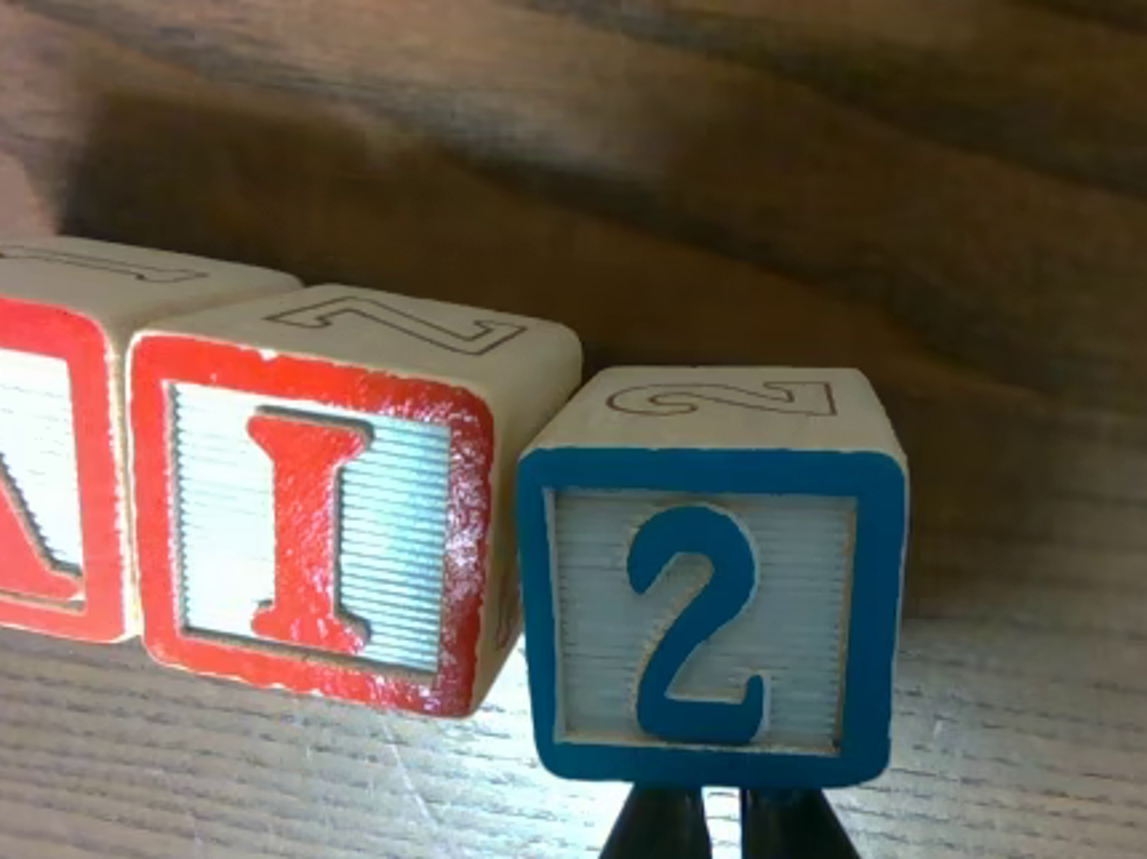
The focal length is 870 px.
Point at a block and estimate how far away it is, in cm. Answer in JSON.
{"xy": [716, 476], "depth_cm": 6.6}
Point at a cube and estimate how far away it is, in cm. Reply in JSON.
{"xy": [342, 404], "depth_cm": 6.5}
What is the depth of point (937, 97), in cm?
8.2
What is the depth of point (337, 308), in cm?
8.1
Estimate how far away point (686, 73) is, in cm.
8.4
